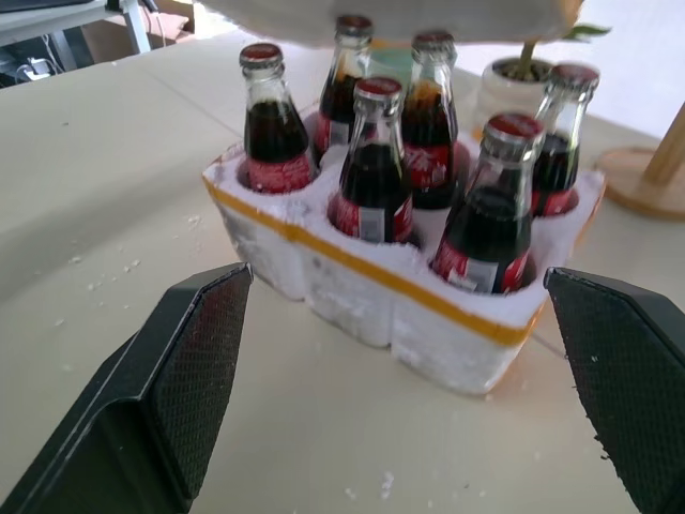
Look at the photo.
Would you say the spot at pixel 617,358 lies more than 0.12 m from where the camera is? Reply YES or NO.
NO
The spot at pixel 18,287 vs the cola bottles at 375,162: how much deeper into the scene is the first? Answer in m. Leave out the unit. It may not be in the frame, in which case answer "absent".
0.119
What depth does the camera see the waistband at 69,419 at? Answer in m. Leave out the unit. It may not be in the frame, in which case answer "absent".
absent
